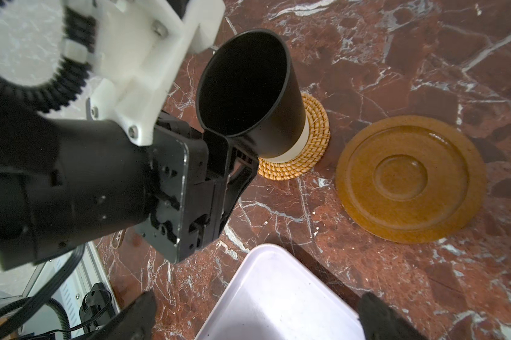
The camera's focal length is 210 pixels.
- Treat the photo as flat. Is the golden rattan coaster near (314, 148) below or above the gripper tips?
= Above.
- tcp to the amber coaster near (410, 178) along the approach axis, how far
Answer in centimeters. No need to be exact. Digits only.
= 10
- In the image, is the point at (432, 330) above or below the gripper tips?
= Below.
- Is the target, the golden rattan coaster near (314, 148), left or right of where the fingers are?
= right
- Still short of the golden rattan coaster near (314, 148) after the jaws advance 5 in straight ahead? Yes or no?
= Yes.
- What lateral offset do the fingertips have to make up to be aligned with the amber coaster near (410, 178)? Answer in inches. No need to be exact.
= right: 6
